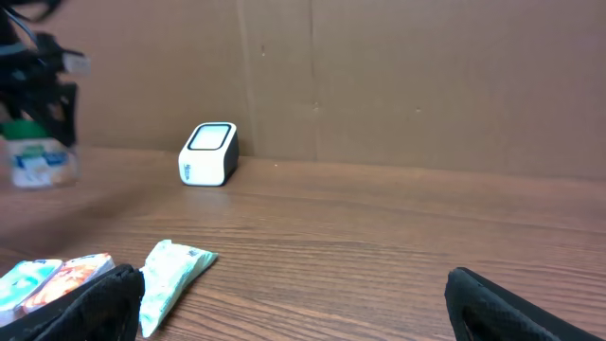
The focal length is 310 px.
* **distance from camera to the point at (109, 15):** 68.1cm
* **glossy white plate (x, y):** not found
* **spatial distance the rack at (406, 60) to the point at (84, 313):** not in this picture
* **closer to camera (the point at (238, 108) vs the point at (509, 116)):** the point at (509, 116)
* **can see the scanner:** yes
